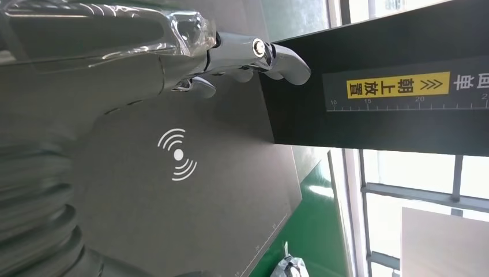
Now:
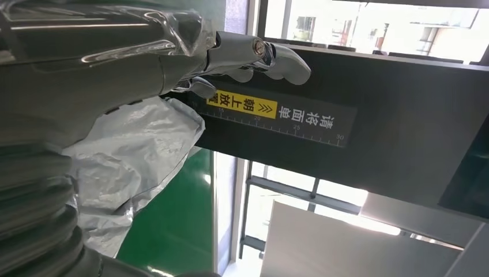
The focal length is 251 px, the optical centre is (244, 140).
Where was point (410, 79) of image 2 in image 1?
out of view
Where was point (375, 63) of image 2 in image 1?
out of view
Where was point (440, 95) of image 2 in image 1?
out of view
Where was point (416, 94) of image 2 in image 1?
out of view
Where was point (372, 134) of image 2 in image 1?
out of view
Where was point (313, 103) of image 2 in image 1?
out of view
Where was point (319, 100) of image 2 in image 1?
out of view
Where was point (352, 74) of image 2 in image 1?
out of view
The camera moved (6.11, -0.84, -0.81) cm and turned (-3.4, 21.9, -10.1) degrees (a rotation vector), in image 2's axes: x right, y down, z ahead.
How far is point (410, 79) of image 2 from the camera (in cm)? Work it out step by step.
Same point in image 1: out of view, so can't triangulate
Estimated depth: about 22.4 cm
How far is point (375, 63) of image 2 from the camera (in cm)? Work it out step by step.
Same point in image 1: out of view, so can't triangulate
Estimated depth: about 23.0 cm
